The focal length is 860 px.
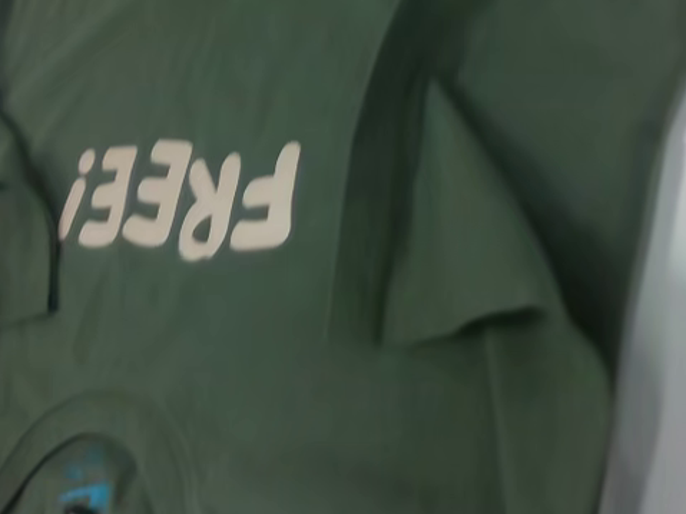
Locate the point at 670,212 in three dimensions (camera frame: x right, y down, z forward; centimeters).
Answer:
(9.5, -1.3, 25.7)

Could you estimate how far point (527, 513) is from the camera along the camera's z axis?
0.255 meters

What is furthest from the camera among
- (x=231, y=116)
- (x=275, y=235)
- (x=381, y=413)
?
(x=231, y=116)

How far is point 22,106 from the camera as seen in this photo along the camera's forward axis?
1.720ft

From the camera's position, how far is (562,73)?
289mm

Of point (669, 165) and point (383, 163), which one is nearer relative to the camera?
point (669, 165)

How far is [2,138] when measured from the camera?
51.0 cm

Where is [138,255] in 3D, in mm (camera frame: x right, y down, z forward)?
(-98, -1, 414)

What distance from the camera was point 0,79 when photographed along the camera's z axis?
0.551m

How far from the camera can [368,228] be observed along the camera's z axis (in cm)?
30.5

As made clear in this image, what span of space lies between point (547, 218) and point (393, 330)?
6.3 centimetres

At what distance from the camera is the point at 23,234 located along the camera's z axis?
479 millimetres

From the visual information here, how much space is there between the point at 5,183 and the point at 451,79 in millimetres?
284

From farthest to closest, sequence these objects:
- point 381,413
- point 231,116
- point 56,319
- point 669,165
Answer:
point 56,319, point 231,116, point 381,413, point 669,165

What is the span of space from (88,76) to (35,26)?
8.7 centimetres

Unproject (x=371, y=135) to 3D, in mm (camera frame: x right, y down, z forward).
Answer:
(10, -44, 313)

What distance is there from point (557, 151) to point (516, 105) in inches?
1.03

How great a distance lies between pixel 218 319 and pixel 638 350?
17.7 cm

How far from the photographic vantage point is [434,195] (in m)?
0.304

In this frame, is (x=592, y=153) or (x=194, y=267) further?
(x=194, y=267)

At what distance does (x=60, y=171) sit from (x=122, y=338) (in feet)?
0.415

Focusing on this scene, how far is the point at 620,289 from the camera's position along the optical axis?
0.258m

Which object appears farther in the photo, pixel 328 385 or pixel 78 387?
pixel 78 387
